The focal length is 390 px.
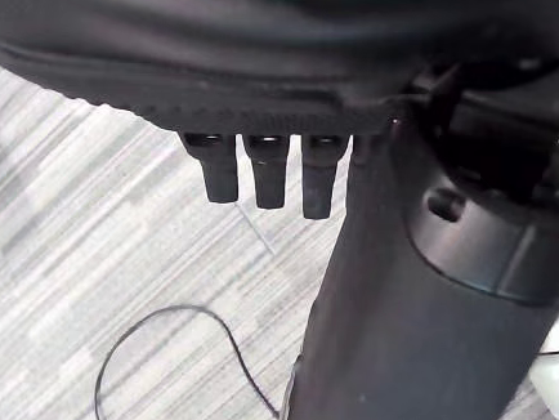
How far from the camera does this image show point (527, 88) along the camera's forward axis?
8.4 cm

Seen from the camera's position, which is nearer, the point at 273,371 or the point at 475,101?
the point at 475,101

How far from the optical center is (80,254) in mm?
859

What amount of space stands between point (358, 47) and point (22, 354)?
3.348 feet

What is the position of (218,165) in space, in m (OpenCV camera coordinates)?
(-0.026, -0.019, 0.166)

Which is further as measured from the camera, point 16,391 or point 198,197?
point 16,391

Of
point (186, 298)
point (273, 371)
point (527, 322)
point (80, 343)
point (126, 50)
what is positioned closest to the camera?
point (126, 50)

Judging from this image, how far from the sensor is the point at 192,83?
0.075 m

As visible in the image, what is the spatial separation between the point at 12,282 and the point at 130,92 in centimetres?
102.6

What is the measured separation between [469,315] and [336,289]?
0.045 meters

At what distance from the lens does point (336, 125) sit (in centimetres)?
10.9

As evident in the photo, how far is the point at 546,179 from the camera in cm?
9.2

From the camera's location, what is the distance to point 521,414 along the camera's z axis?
0.489m

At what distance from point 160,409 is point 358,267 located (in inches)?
28.11

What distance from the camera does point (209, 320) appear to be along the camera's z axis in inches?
27.72

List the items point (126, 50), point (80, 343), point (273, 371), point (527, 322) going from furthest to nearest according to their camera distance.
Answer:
point (80, 343) → point (273, 371) → point (527, 322) → point (126, 50)

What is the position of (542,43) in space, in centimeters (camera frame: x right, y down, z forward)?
(5.3, -3.3, 7.3)

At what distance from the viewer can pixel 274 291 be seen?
667 mm

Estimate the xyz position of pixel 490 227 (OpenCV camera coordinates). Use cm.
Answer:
(5.0, 0.4, 8.7)

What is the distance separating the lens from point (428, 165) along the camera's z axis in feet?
0.313

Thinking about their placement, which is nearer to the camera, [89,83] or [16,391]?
[89,83]

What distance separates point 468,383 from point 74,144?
3.307 ft

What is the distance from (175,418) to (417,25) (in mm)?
762
